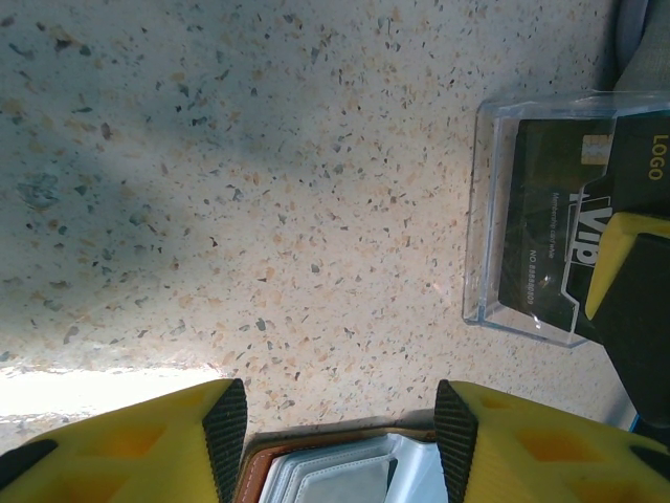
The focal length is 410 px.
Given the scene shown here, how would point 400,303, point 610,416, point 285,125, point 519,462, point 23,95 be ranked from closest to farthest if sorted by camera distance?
point 519,462 < point 23,95 < point 285,125 < point 400,303 < point 610,416

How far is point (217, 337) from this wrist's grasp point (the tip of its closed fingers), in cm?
5.3

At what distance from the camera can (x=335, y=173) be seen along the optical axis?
0.14 meters

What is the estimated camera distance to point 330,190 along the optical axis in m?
0.14

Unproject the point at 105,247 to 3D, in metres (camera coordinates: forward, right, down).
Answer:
(0.102, -0.058, -0.001)

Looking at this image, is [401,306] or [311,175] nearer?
[311,175]

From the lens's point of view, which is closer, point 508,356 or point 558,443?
point 558,443

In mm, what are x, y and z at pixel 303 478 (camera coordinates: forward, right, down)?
(152, -12, 85)

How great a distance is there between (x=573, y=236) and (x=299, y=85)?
0.449 feet

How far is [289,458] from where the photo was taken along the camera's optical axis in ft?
0.49

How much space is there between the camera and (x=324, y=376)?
16.2 cm

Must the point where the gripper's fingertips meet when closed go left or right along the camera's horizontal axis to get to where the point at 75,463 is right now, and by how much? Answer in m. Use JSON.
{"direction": "left", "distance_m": 0.038}

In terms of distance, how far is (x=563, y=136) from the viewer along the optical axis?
0.17m

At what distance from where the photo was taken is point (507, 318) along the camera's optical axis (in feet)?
0.70

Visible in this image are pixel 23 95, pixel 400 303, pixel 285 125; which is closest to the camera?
pixel 23 95

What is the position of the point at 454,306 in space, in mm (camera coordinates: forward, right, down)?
(201, 59, 27)

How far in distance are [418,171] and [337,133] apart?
42mm

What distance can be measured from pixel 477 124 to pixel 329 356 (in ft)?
0.38

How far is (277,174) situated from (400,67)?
5.8 cm

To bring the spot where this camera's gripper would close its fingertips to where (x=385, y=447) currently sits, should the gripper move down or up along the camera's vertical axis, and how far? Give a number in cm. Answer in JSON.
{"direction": "down", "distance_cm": 5.5}

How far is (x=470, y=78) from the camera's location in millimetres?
161

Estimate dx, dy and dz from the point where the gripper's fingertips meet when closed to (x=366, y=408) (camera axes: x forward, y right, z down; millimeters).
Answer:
(91, 13, 37)

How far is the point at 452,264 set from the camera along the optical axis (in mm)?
190

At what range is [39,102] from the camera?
8.7 centimetres

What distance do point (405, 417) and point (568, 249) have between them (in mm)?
112

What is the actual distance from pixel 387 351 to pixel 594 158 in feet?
0.39

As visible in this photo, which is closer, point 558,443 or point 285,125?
point 558,443
